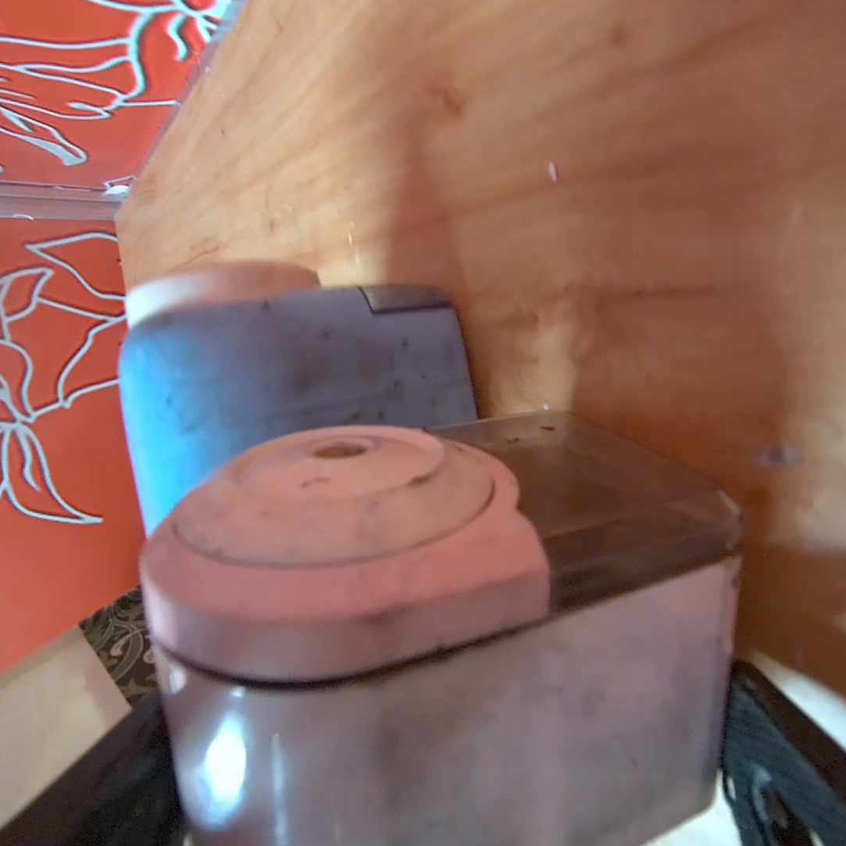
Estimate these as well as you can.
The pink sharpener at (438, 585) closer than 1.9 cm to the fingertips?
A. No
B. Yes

A

